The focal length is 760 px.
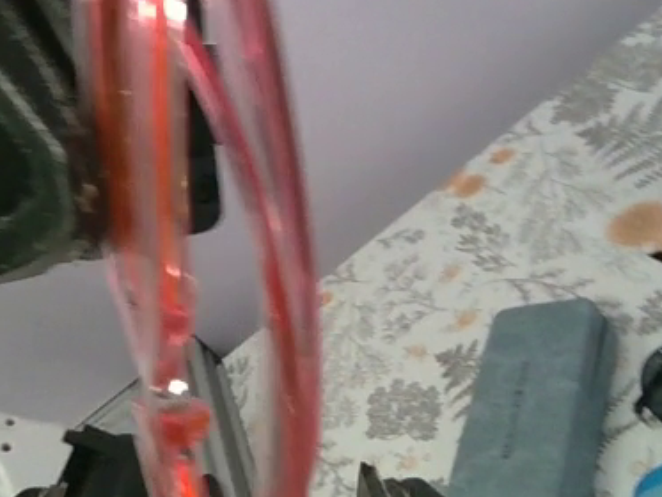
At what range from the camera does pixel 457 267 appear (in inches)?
24.87

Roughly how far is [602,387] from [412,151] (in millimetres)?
366

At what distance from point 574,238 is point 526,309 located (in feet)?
0.329

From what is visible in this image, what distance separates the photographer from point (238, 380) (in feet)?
2.291

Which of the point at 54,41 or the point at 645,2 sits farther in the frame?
the point at 645,2

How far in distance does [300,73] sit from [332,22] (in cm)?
5.3

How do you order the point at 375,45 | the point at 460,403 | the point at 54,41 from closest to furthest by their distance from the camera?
the point at 54,41, the point at 460,403, the point at 375,45

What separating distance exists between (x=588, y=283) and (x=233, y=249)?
1.154 feet

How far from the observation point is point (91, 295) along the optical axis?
742 mm

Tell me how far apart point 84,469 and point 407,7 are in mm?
494

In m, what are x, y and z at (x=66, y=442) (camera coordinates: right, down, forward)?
(-0.163, 0.120, 0.449)

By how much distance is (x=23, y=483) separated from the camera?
1.390 ft

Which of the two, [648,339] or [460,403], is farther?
[460,403]

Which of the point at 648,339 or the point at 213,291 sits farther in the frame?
the point at 213,291

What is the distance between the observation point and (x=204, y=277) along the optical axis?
772 mm

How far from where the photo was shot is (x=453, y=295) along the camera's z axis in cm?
61.0

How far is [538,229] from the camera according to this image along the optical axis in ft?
1.989

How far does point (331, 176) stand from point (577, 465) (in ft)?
1.339

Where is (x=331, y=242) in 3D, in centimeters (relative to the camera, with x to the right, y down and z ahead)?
(-0.3, -0.6, 78.9)

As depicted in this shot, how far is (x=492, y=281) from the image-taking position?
59.6 cm

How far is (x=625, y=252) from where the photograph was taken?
0.541 metres

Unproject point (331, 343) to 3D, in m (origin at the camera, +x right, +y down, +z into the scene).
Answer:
(-0.003, 0.081, 0.658)

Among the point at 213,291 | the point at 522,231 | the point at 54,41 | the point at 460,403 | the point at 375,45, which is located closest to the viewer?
the point at 54,41
